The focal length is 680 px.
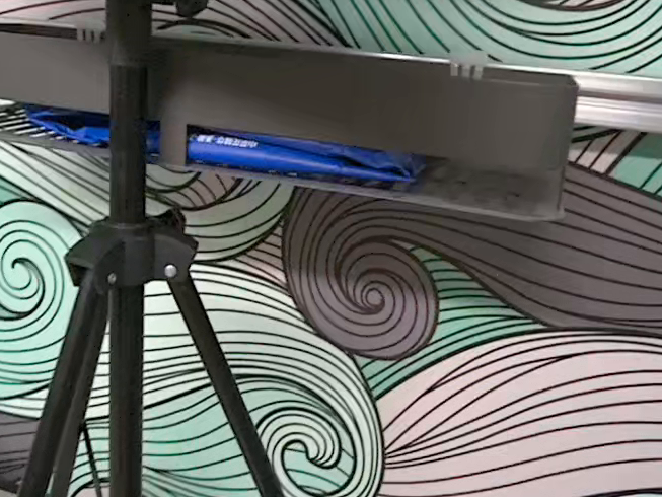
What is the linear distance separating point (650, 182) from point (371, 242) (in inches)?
7.67

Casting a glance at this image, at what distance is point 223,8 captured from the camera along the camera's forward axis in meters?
0.509

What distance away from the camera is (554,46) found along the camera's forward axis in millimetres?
455

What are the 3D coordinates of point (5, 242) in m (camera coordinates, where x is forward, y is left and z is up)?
(0.621, 0.306, 0.006)

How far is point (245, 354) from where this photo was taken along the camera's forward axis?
1.909 feet

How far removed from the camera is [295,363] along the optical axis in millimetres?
574

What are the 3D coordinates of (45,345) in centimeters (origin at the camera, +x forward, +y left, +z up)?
(64.0, 27.5, -8.5)

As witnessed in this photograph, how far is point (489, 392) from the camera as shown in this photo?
539 mm

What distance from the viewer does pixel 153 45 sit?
341 mm

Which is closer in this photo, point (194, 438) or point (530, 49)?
point (530, 49)

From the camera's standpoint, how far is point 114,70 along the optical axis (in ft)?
1.101

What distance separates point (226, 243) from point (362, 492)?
0.227 meters

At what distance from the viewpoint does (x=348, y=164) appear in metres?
0.355

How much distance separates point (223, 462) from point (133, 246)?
12.62 inches

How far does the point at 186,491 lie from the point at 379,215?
1.000ft

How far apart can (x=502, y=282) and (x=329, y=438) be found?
19.2 cm

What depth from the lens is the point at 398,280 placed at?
20.97 inches

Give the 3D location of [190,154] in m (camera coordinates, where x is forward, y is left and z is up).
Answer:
(0.365, 0.077, 0.048)

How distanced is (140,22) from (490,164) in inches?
7.08
